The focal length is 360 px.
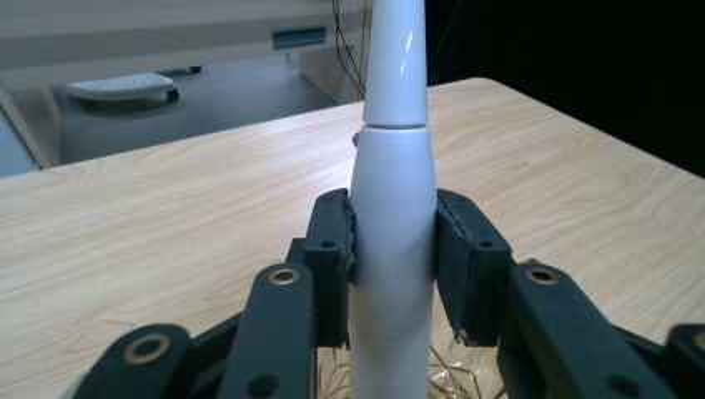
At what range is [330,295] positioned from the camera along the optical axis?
2.93 inches

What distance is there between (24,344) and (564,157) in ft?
1.440

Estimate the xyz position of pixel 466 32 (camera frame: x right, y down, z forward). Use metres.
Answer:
(0.376, -0.556, 1.193)

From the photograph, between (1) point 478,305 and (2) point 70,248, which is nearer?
(1) point 478,305

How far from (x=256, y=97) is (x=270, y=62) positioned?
1.466 feet

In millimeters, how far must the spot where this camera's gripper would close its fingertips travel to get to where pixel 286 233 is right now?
156

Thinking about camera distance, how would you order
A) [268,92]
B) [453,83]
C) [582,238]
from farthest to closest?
[268,92] > [453,83] > [582,238]

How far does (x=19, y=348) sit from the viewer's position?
18.5 centimetres

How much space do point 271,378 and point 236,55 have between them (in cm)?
133.3

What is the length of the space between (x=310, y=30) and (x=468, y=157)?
1.134m

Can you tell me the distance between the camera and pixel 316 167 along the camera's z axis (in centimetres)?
32.2

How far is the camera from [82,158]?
1236mm

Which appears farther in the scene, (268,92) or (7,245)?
(268,92)

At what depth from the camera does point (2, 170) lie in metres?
1.041

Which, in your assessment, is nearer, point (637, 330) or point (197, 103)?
point (637, 330)

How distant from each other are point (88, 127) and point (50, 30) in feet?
1.712

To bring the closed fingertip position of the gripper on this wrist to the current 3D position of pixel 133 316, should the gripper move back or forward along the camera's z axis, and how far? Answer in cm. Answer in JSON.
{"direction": "forward", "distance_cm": 8.8}

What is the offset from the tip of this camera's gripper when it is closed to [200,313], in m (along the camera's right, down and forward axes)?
(-0.097, 0.058, 0.092)

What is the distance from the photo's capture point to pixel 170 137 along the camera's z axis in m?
1.361

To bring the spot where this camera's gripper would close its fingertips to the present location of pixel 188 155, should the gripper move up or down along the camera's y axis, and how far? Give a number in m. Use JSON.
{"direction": "up", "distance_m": 0.047}

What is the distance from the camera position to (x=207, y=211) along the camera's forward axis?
0.887 ft

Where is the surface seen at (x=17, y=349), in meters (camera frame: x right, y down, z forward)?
(-0.172, 0.077, 0.184)

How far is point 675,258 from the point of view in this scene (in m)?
0.263

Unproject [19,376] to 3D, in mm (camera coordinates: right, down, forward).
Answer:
(-162, 86, 174)

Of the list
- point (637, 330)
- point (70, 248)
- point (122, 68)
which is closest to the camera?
point (637, 330)

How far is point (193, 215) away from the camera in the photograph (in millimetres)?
266

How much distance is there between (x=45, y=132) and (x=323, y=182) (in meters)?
1.311
